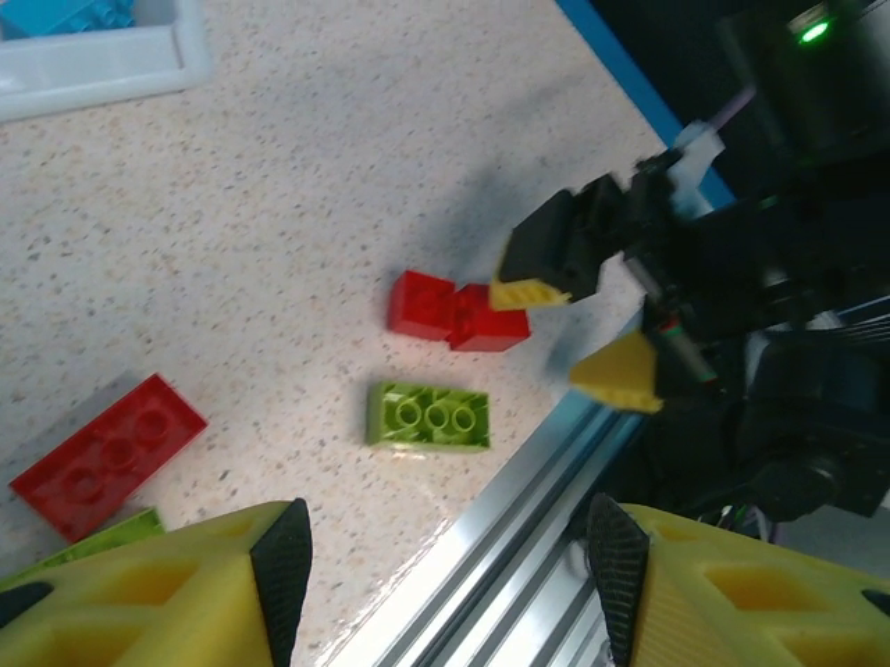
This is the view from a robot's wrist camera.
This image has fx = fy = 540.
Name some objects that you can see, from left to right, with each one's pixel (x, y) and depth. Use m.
red toy block: [84, 481]; 0.207 m
white plastic bin: [167, 50]; 0.262 m
green toy block: [401, 416]; 0.285 m
red toy block: [420, 305]; 0.301 m

